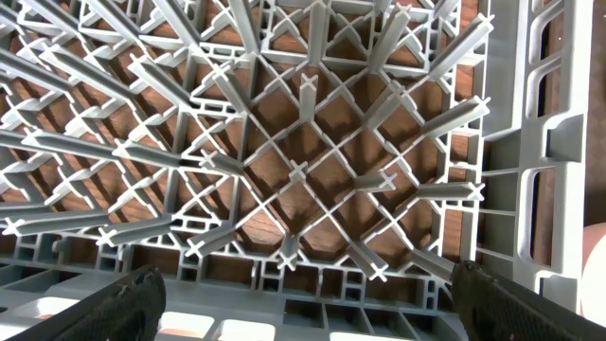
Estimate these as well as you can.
What is the depth value of the dishwasher rack at [303, 170]? Answer in millimeters. Leave out the unit. 261
Give the depth of the point at [525, 141] relative to the camera. Answer in millimeters. Leave out the unit. 212
What is the depth value of the point at [1, 156]? Answer in millimeters. Leave out the unit. 260
Give me the direct distance from the point at [1, 156] to the dishwasher rack at [303, 170]. Answer in millimeters. Leave out the unit. 258
From where this photo was taken, how far away is the point at [299, 312]? Answer in millimeters. Leave out the unit. 254
